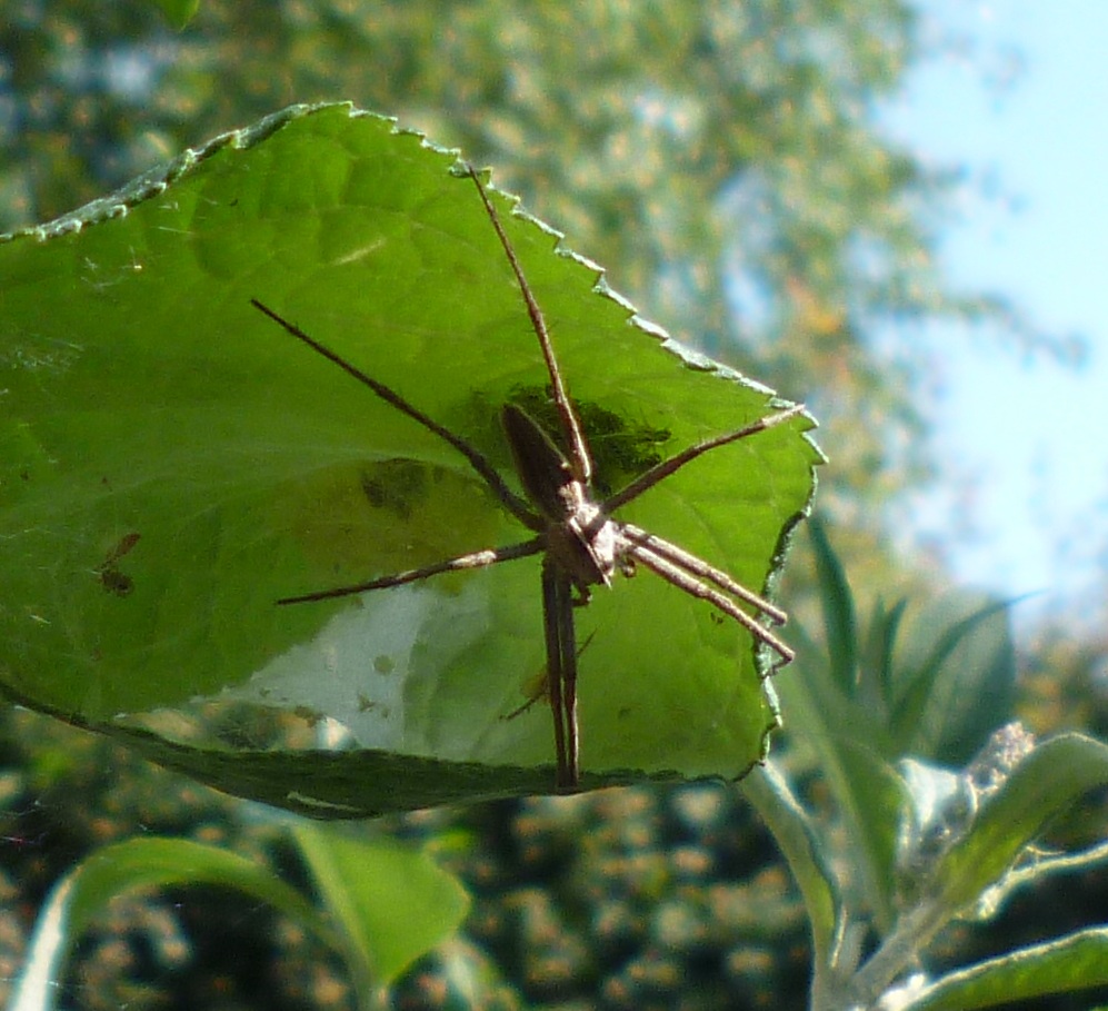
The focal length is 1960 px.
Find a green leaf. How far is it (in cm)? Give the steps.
Pixel: (837, 611)
Edge pixels: (817, 517), (850, 695)
Span in the image = √((850 - 817)² + (695 - 517)²) = 181 px
Physical span ≈ 1.6 cm
Depth = focal length · physical span / span in the image = 1960 · 1.6 / 181 = 17.3 cm
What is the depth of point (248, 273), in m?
0.11
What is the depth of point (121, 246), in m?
0.11
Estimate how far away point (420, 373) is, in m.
0.12
